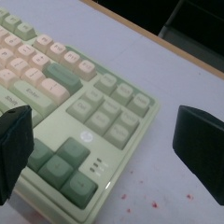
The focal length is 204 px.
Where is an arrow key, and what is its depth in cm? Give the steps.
Position in the image: (63, 167)
Opposite edges: (46, 163), (66, 179)
Size in the image = sqrt((66 - 46)^2 + (179 - 163)^2) = 26 px
Real size ≈ 1.7 cm
Distance = focal length * real size / size in the image = 204 * 1.7 / 26 = 13.3 cm
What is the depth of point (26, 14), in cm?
32.9
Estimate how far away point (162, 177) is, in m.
0.191
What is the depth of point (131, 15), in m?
1.630
